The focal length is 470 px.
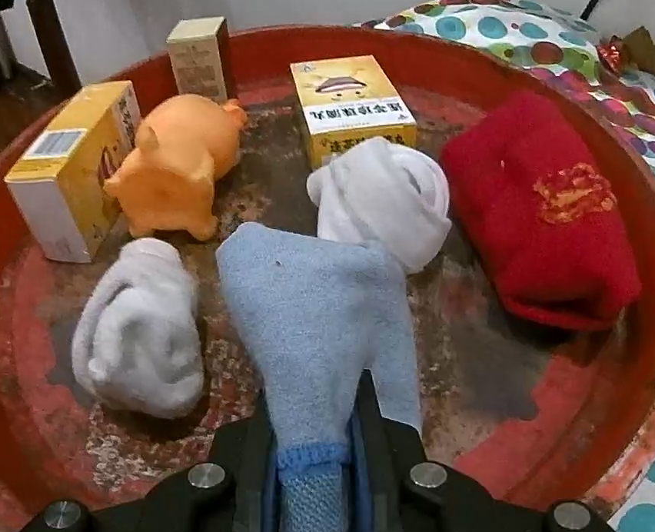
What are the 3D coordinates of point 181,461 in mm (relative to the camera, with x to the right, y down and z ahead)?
(-47, 64, 140)

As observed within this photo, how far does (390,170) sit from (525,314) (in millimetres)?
70

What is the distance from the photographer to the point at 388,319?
0.121m

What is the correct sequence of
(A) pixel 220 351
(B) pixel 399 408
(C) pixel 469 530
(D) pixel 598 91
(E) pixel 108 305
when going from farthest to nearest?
(D) pixel 598 91 → (A) pixel 220 351 → (E) pixel 108 305 → (B) pixel 399 408 → (C) pixel 469 530

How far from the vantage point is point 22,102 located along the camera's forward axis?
1.756 meters

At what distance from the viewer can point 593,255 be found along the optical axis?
137mm

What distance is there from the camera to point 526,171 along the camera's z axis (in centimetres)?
16.7

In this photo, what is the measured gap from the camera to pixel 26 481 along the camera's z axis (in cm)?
11.5

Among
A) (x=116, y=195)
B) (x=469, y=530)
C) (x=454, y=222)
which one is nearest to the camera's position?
(x=469, y=530)

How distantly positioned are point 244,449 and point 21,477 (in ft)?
0.299

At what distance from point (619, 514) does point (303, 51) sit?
1.023 feet

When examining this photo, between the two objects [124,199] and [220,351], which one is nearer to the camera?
[220,351]

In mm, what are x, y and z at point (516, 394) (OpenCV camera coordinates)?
(66, 45, 153)

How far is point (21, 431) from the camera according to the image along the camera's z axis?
5.59 inches

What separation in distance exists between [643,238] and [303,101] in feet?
0.576

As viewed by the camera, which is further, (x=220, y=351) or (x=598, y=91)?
(x=598, y=91)

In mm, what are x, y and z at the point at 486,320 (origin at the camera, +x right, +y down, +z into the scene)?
(61, 21, 175)

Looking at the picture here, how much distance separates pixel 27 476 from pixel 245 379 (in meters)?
0.085

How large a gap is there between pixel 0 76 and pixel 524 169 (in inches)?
106.12

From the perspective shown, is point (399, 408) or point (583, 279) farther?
point (583, 279)

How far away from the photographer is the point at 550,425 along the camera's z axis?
5.63 inches

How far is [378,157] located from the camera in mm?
168

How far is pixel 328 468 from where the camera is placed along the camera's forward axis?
82 mm
